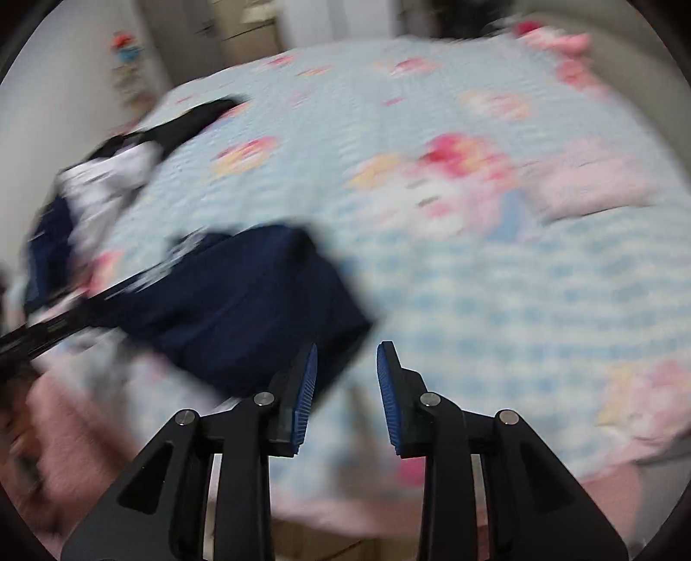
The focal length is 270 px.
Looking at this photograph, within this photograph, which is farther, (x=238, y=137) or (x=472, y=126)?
(x=238, y=137)

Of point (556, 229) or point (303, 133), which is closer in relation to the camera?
point (556, 229)

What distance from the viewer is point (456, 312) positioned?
17.4cm

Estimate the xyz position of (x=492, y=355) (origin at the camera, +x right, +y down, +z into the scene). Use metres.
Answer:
(0.100, 0.050, 0.152)

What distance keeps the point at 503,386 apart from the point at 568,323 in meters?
0.082

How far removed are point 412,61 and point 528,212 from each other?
707 mm

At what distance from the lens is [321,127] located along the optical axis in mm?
390

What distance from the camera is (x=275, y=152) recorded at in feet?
1.193

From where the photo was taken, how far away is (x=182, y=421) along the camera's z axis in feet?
0.204

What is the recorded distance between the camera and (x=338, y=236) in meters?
0.248

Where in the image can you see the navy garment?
(242, 311)

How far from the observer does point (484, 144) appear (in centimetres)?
29.4

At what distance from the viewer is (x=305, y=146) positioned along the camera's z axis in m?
0.356

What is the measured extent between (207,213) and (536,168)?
1.446 feet

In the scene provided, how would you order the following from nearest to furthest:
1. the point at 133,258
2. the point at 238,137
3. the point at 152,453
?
the point at 152,453, the point at 133,258, the point at 238,137

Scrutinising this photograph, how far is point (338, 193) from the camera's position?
283 millimetres

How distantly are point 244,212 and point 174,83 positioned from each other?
2.841 m

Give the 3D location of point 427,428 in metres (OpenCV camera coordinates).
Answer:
(0.025, 0.044, 0.068)
